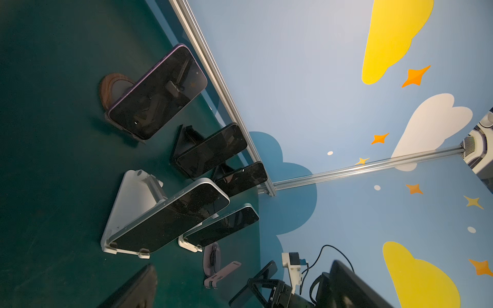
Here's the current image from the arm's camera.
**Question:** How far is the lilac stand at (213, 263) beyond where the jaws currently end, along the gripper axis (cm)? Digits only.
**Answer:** 21.0

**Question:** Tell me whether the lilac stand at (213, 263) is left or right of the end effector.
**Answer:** left

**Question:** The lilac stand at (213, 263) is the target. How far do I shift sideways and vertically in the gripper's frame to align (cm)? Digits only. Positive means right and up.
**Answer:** (-7.2, -30.3)

